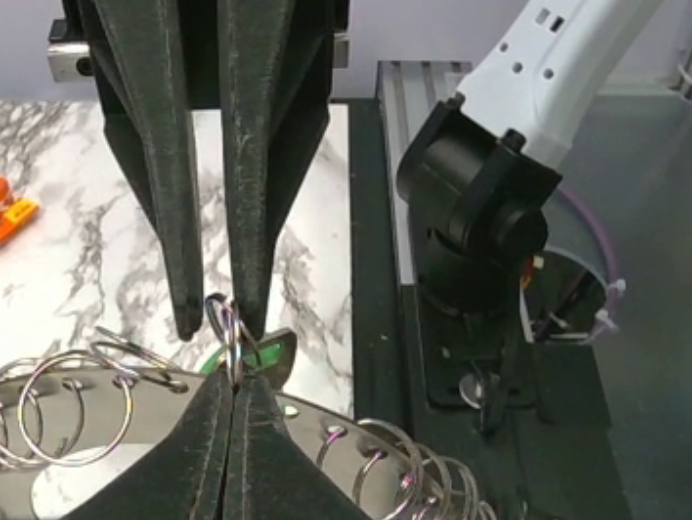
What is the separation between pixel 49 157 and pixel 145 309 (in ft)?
0.696

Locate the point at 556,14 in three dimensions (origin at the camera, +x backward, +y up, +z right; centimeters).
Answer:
(-43.5, 13.3, 11.3)

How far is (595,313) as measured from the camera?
1.834ft

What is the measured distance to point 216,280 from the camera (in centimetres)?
56.8

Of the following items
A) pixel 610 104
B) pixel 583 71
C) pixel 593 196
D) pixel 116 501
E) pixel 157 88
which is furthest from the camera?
pixel 610 104

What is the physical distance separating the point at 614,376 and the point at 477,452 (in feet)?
0.380

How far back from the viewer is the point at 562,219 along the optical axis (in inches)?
24.94

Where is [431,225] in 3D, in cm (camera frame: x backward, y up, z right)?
(-49.0, 2.1, 5.2)

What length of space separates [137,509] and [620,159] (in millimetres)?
673

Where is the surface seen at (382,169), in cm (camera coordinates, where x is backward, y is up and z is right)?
(-67.3, 7.8, 3.0)

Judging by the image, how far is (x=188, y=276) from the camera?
156 millimetres

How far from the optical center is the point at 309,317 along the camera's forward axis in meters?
0.549

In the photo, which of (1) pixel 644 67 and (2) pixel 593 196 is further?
(1) pixel 644 67

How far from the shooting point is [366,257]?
596mm

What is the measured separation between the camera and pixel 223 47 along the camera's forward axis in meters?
0.145

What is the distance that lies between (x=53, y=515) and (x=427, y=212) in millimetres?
290

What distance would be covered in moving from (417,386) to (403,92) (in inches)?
13.48

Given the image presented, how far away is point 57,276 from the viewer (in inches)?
22.20

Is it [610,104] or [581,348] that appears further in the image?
[610,104]

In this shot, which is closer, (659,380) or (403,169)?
(403,169)

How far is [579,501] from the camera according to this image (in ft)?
1.495

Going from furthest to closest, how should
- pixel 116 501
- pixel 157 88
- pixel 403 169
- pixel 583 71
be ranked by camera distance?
pixel 403 169 > pixel 583 71 > pixel 157 88 > pixel 116 501

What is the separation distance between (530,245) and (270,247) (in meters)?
0.343
